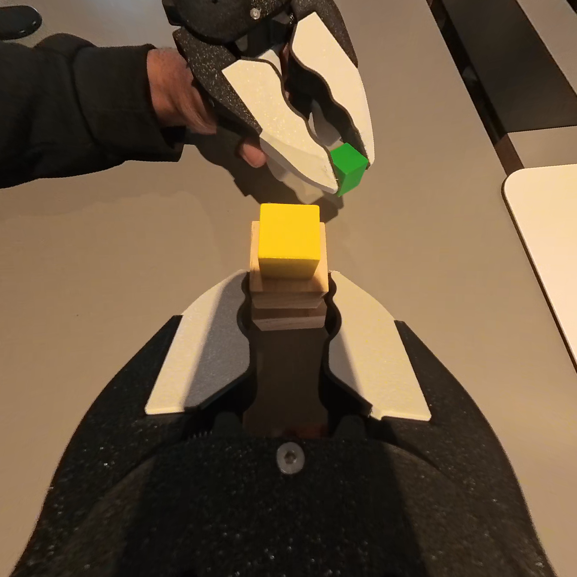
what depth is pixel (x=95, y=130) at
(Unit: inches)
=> roughly 8.7 in
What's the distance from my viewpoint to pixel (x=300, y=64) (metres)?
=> roughly 0.144 m
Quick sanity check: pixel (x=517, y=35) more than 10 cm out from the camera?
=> yes
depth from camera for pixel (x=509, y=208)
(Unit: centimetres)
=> roughly 22.8 cm
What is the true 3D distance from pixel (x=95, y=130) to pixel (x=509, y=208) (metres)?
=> roughly 0.390 m
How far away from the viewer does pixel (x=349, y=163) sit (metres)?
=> roughly 0.149 m
